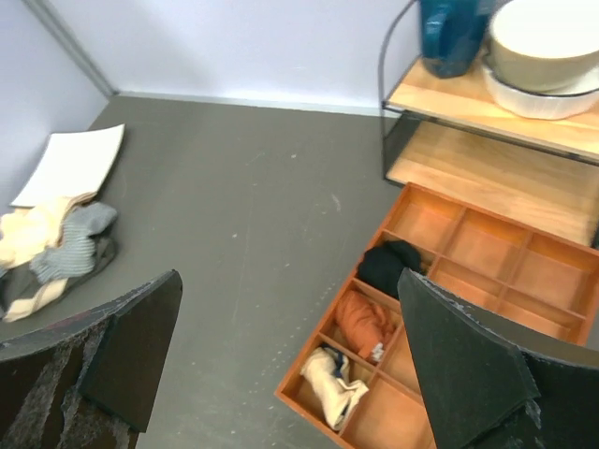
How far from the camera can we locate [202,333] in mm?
547

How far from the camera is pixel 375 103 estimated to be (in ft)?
2.303

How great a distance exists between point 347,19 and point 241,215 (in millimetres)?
365

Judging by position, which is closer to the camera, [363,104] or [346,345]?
[346,345]

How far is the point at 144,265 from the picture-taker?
2.095 ft

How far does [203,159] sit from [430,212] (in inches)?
17.67

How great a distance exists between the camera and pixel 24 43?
0.784m

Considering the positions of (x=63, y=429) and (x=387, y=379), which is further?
(x=387, y=379)

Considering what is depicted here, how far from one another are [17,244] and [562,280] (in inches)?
36.53

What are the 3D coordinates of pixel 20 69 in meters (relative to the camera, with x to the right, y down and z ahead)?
(-0.606, -0.343, 0.787)

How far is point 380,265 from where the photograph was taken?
0.476 metres

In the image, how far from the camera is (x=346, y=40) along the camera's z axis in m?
0.614

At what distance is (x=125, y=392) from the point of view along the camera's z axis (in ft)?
0.327

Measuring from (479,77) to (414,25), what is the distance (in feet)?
0.565

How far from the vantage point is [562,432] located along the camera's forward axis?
2.45 inches

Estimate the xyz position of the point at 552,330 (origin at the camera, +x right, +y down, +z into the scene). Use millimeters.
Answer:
(305, 124, 437)

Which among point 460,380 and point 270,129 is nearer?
point 460,380
